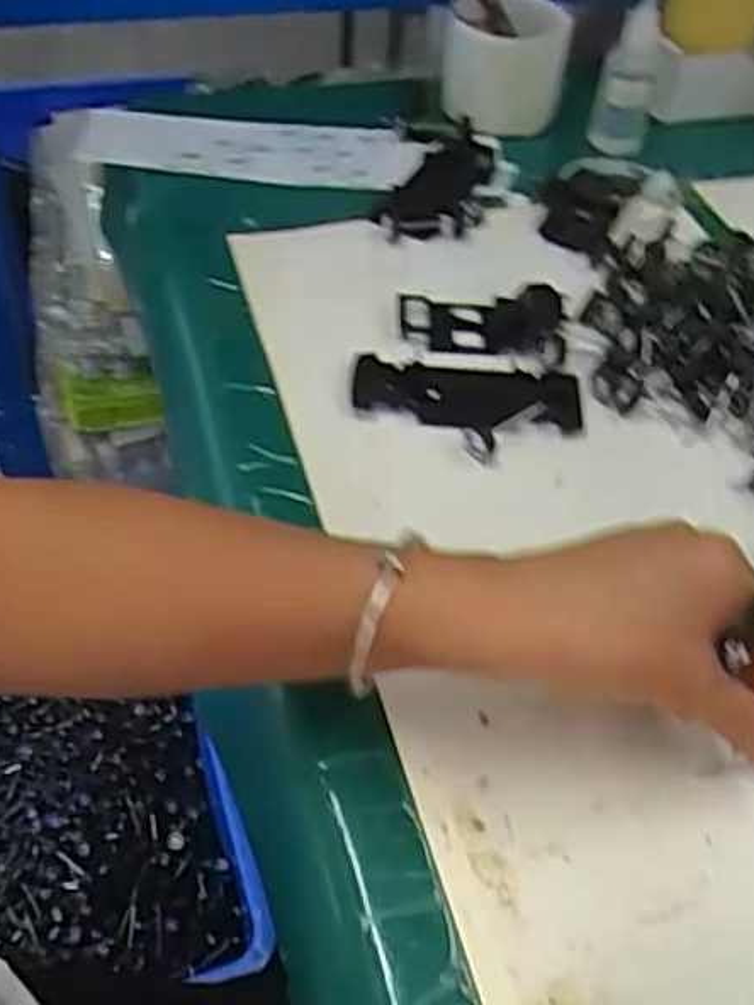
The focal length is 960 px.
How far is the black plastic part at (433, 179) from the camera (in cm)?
66.3
